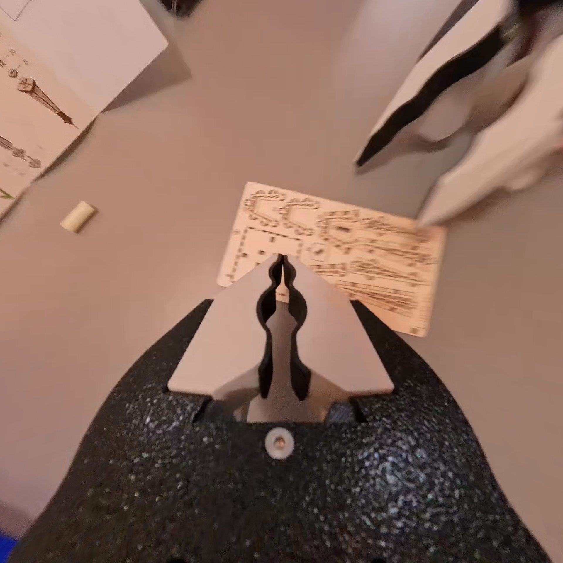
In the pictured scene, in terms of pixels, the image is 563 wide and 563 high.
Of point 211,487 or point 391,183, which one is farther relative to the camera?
point 391,183

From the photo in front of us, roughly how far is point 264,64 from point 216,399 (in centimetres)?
27.3

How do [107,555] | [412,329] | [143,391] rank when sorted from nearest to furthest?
1. [107,555]
2. [143,391]
3. [412,329]

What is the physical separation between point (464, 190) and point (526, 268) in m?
0.128

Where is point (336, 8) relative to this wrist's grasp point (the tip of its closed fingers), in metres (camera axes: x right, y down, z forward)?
(0.051, -0.241, 0.068)

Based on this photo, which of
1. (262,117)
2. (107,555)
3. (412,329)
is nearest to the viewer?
(107,555)

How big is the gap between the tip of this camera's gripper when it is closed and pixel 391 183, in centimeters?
12.4

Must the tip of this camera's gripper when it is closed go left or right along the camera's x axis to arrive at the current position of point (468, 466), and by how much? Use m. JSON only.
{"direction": "right", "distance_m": 0.040}

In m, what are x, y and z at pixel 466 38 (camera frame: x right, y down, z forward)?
(0.103, -0.136, 0.132)

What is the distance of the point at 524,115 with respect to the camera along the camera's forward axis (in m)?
0.105

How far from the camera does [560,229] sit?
19.3 centimetres

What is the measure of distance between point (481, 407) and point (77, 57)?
40.5cm

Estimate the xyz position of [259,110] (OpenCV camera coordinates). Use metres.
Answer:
(-0.019, -0.152, 0.209)

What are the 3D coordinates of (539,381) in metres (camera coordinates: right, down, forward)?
(0.195, 0.075, 0.179)

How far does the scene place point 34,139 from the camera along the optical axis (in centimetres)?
18.8

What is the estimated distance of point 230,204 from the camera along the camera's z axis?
198 mm

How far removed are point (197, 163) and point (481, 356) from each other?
27.7 cm

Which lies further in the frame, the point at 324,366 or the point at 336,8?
the point at 336,8

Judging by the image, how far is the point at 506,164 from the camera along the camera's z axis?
0.361 feet

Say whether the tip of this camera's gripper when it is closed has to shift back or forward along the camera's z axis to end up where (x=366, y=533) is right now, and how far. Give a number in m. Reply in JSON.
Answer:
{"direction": "back", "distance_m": 0.114}

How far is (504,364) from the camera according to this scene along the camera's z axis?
0.592 ft

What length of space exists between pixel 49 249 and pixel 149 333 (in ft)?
0.358

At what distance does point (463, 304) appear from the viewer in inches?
7.34

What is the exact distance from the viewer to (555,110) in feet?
0.320

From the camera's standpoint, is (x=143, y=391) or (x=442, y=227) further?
(x=442, y=227)

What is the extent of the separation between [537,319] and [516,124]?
0.158 m

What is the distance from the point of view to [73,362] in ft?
0.594
